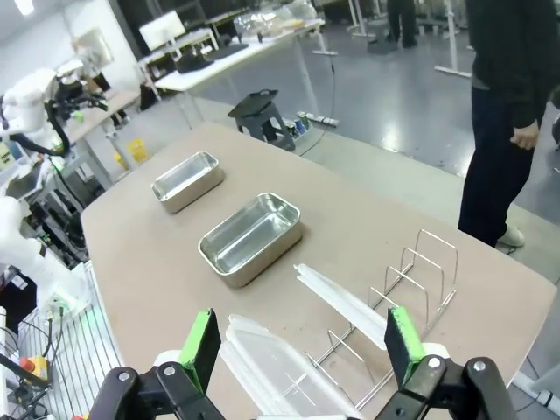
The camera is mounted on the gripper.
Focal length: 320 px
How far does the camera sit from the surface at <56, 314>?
0.81 m.
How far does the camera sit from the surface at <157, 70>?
4.56 m.
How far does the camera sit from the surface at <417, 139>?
2.13 m.
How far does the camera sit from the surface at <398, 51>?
3.46 m.
